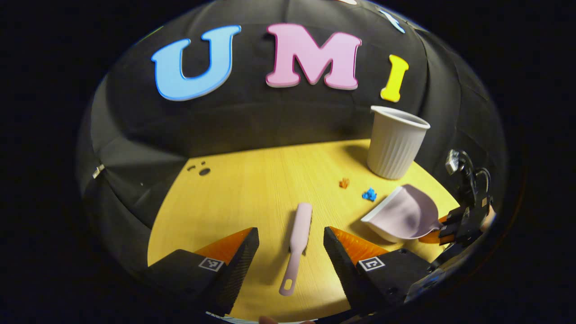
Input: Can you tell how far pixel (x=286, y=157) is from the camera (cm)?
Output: It's roughly 56.5 centimetres from the lens.
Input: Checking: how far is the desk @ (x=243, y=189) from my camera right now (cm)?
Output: Its depth is about 42.8 centimetres.
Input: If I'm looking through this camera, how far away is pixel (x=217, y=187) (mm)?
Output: Its depth is about 432 millimetres.
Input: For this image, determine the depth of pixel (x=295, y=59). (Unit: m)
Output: 0.314 metres or so.
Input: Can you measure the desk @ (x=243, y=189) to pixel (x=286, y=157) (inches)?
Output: It comes to 9.0 inches.
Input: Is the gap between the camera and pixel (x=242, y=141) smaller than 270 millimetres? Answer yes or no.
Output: No
